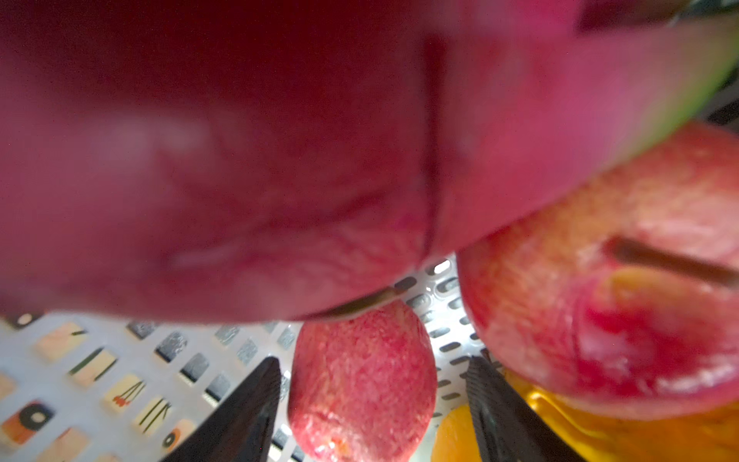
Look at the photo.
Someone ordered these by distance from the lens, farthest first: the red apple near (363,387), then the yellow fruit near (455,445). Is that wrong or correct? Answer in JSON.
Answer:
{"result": "wrong"}
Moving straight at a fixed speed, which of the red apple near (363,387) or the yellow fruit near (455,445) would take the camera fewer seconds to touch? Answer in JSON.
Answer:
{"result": "the red apple"}
